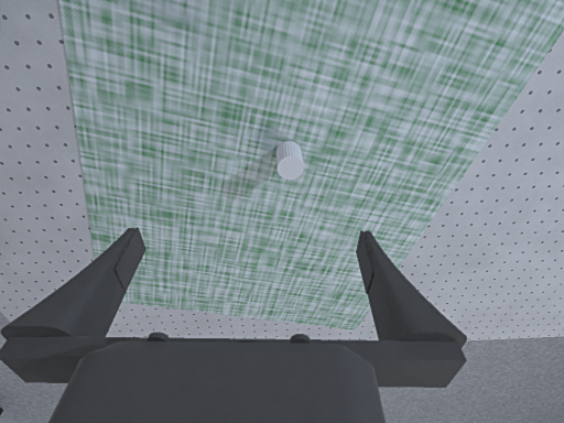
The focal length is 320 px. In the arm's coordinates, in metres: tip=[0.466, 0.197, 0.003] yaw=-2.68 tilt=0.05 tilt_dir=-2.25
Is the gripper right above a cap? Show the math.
Cap: at (289, 160)
Going straight down, the gripper lands at: (257, 135)
Gap right in the picture ≈ 0.019 m
Gap up in the picture ≈ -0.006 m
Picture right, in the arm's axes = (cos(yaw), sin(yaw)) = (cos(-2.68), sin(-2.68)) = (-0.895, -0.445)
Picture up, in the arm's axes = (-sin(yaw), cos(yaw)) = (0.445, -0.895)
Move = gap right × picture right + gap up × picture up = 0.019 × (-0.895, -0.445) + (-0.006) × (0.445, -0.895) = (-0.020, -0.003) m
New position = tip + move = (0.466, 0.197) + (-0.020, -0.003) = (0.446, 0.194) m
Distance to move = √((-0.020)² + (-0.003)²) = 0.02022 m
Lined up (within 0.02 m)? 0.02022 ≥ 0.02, so no
